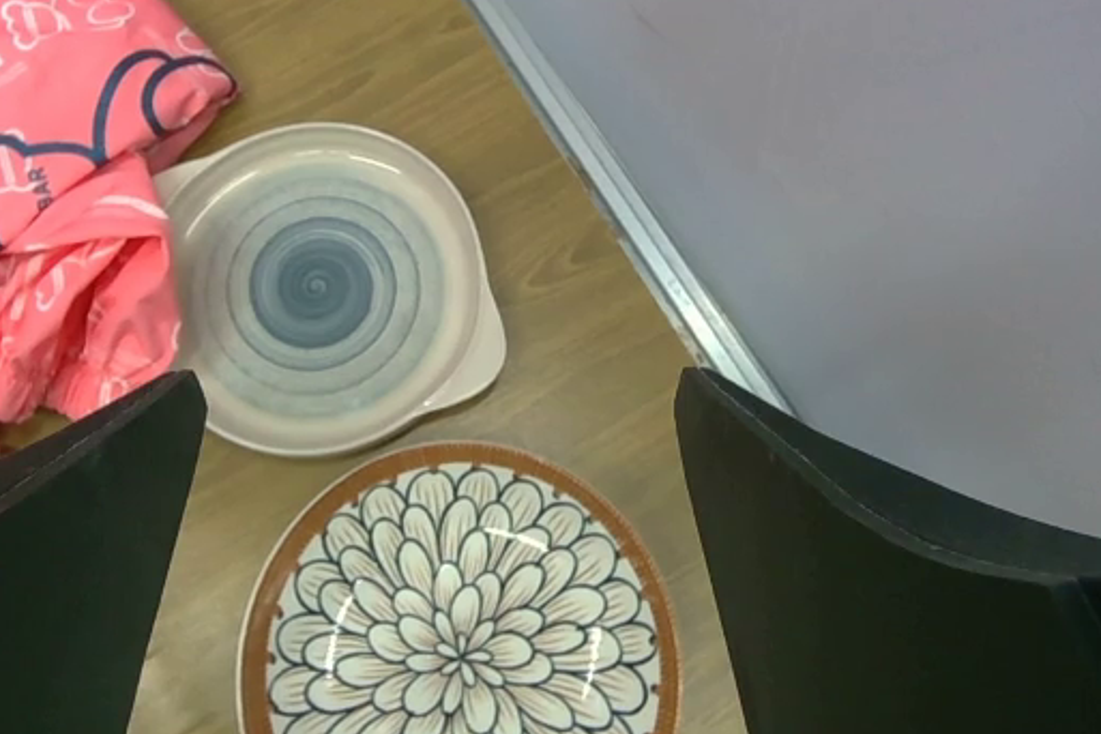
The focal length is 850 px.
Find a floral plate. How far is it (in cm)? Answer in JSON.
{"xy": [462, 623], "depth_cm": 41.8}
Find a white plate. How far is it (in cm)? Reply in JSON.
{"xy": [323, 288], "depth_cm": 46.9}
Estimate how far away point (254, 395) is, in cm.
45.0
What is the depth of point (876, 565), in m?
0.076
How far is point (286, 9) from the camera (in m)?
0.530
